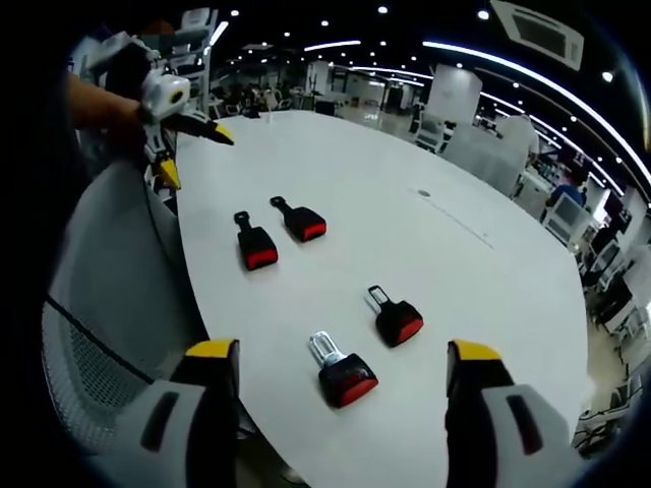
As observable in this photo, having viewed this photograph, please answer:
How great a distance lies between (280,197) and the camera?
0.451 meters

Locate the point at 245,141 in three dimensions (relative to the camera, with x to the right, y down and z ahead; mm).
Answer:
(-367, -450, 785)

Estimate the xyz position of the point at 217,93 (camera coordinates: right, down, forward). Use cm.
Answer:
(-299.7, -404.2, 393.2)

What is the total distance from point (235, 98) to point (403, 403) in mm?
5858

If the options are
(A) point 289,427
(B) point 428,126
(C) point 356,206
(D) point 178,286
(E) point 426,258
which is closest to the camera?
(A) point 289,427

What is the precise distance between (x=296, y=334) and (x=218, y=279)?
0.144 meters

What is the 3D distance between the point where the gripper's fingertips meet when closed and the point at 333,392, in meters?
0.099

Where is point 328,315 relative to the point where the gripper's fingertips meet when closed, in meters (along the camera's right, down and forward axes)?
(-0.009, 0.026, 0.142)

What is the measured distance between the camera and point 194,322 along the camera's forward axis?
0.801ft

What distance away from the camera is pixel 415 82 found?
4.412m

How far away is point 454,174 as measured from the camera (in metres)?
0.821

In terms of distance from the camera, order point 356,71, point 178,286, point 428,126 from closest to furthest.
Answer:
1. point 178,286
2. point 428,126
3. point 356,71

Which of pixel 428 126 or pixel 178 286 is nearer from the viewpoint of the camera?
pixel 178 286

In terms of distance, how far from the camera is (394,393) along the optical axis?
7.76 inches

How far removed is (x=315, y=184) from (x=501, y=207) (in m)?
0.751

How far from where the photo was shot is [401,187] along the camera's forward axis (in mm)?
588

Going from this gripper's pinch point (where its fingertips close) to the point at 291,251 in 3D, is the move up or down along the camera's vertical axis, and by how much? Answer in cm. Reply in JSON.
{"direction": "up", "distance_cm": 5.5}

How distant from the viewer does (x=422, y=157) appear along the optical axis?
932mm

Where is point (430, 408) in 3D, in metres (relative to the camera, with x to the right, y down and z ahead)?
(0.118, 0.191, 0.182)

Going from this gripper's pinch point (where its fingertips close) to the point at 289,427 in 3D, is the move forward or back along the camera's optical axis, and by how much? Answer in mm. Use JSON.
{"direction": "forward", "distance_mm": 33}

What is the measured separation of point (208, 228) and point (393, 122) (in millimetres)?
5620

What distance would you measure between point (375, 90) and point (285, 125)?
5575 mm

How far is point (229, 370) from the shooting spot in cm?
7.9

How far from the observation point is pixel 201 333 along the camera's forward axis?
234 millimetres

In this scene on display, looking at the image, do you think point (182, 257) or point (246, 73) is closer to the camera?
point (182, 257)

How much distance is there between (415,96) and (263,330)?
6.561 meters

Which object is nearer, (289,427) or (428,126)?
(289,427)
